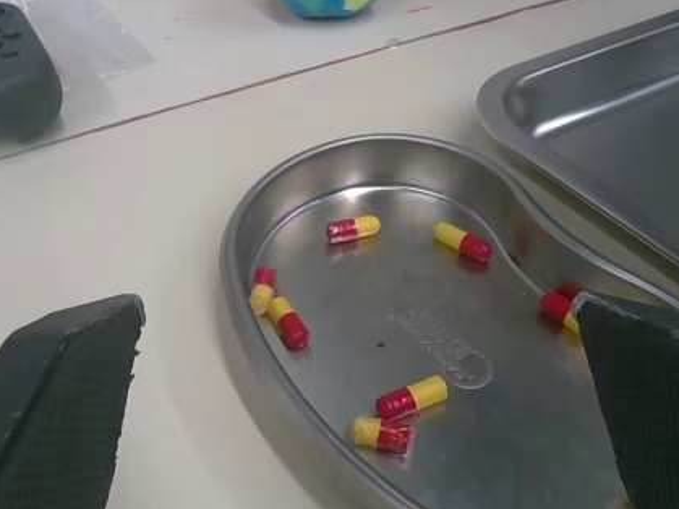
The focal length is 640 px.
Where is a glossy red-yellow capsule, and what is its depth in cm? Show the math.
Location: (427, 393)
Edge pixels: (376, 412), (446, 385)
Size in the image = √((446 - 376)² + (412 - 385)²) = 75 px
Actual size ≈ 2.2 cm
Depth = focal length × actual size / size in the image = 640 × 2.2 / 75 = 18.8 cm
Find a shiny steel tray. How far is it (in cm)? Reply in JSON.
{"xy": [506, 483], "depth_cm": 16.6}
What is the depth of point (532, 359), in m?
0.197
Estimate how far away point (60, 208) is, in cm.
25.9
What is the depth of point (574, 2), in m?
0.393
